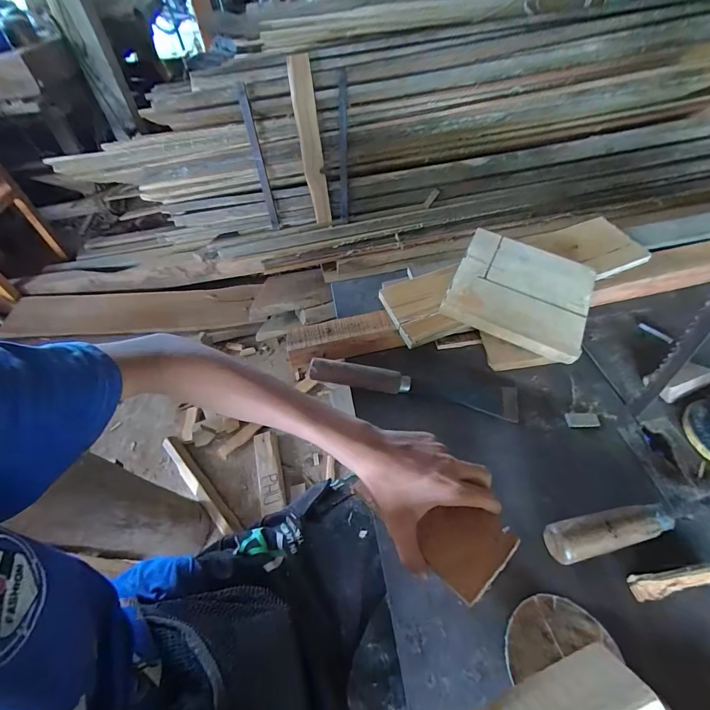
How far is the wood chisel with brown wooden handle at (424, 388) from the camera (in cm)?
46.4
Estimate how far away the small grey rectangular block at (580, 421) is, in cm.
42.9
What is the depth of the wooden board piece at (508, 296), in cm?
48.7
